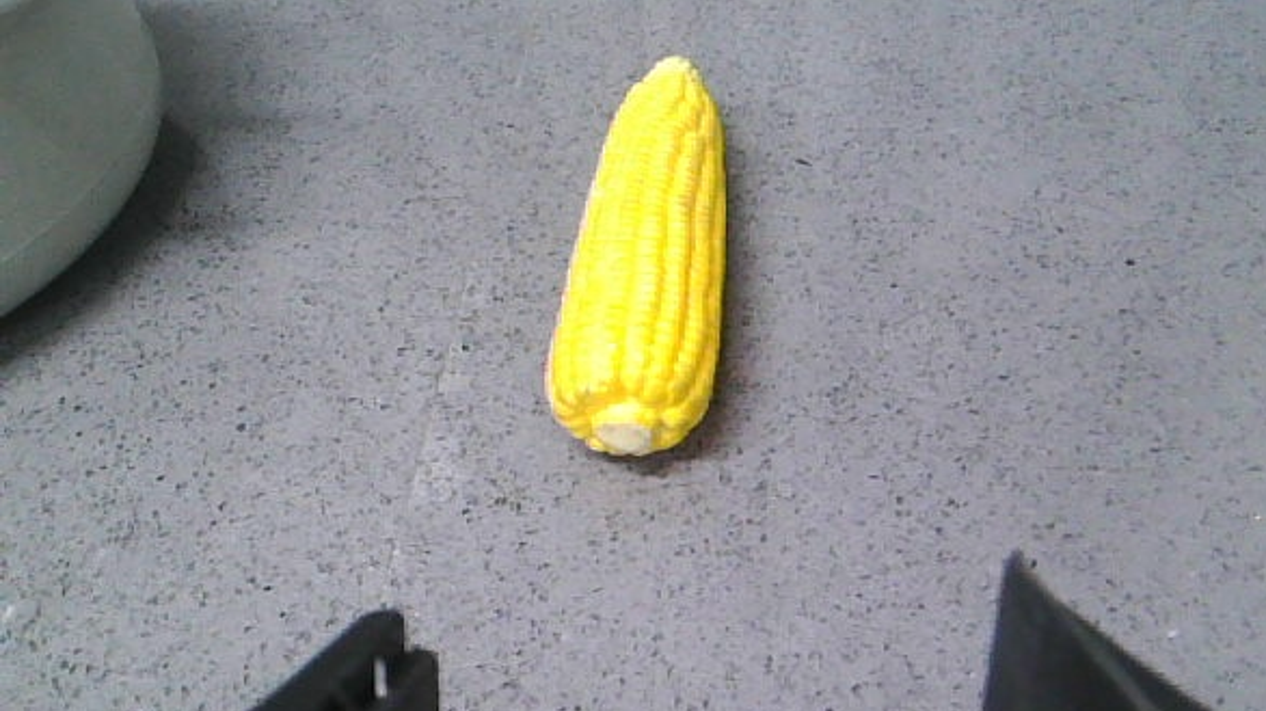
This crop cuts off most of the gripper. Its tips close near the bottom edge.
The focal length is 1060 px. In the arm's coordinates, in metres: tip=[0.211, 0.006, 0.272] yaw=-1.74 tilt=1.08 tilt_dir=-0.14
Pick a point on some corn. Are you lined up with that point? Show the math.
Corn: pixel (636, 338)
Spot straight below the gripper: below the picture
Error right in the picture ~ -0.027 m
Error up in the picture ~ 0.162 m
Picture right, in the arm's axes = (cos(yaw), sin(yaw)) = (cos(-1.74), sin(-1.74)) = (-0.168, -0.986)
Picture up, in the arm's axes = (-sin(yaw), cos(yaw)) = (0.986, -0.168)
Move = error right * picture right + error up * picture up = -0.027 * (-0.168, -0.986) + 0.162 * (0.986, -0.168) = (0.164, -0.001) m
Goal = tip + move = (0.211, 0.006) + (0.164, -0.001) = (0.375, 0.005) m
Distance to move = sqrt(0.164**2 + (-0.001)**2) = 0.164 m
Lined up (within 0.02 m)? 0.164 >= 0.02, so no
